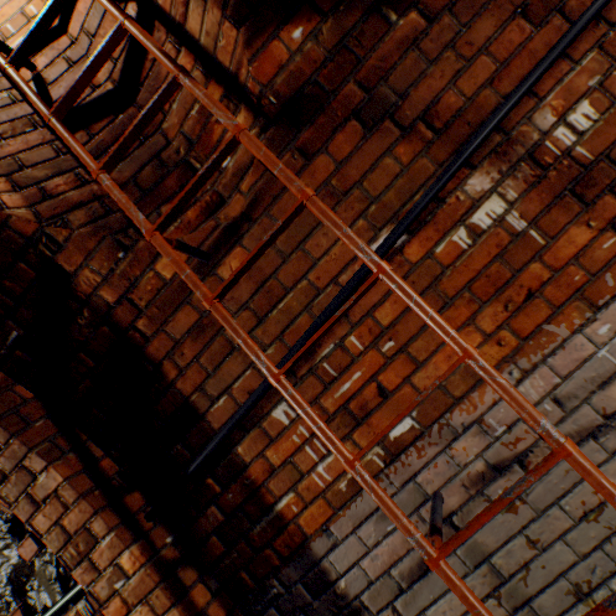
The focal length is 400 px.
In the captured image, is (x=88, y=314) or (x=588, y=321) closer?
(x=588, y=321)

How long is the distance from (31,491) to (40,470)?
0.32 ft

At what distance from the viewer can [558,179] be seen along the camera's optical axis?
4.40 ft

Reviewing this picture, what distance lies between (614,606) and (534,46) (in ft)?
5.52

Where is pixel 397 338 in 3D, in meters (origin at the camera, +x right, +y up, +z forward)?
(0.34, -0.12, 1.47)

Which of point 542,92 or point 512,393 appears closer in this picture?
point 512,393

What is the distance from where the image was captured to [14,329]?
1694 millimetres

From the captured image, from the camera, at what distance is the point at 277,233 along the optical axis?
3.92 feet

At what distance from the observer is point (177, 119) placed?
5.61ft

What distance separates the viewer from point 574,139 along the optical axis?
1.33 meters

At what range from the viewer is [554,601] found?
4.01ft

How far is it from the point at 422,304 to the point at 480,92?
911 mm

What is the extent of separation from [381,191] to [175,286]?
89 centimetres

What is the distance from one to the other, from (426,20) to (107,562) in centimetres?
229

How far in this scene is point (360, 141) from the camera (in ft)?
4.92

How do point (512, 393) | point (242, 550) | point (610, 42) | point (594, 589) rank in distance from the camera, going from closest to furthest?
point (512, 393) < point (594, 589) < point (610, 42) < point (242, 550)

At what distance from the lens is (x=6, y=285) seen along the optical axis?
5.42ft

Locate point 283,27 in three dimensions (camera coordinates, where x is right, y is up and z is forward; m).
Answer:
(-0.08, 0.96, 1.45)

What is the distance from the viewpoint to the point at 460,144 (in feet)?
4.69

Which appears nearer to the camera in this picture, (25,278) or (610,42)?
(610,42)

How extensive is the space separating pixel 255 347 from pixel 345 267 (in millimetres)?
538

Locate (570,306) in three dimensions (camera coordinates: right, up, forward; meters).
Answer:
(0.91, 0.00, 1.30)

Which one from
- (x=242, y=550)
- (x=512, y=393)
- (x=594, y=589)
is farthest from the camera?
(x=242, y=550)
